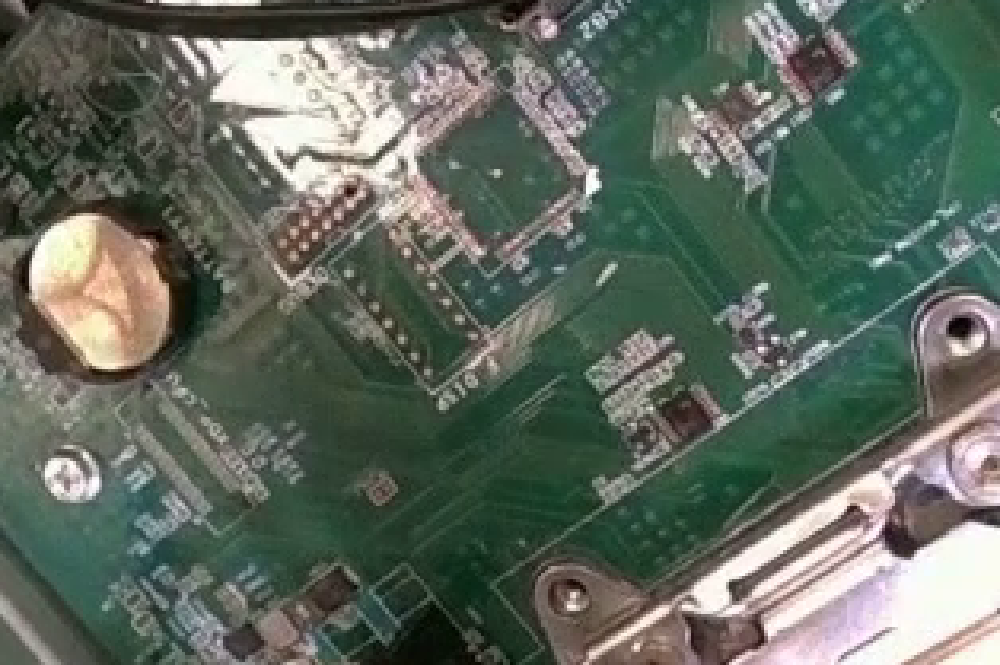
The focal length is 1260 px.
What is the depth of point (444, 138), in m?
0.145
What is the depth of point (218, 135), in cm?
15.1
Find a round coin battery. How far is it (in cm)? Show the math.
Position in the image: (103, 291)
Edge pixels: (51, 223), (159, 353)
Size in the image = √((159 - 51)² + (353 - 223)²) = 169 px
Real size ≈ 2.1 cm
Distance = focal length · real size / size in the image = 1260 · 2.1 / 169 = 15.7 cm
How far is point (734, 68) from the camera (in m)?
0.134
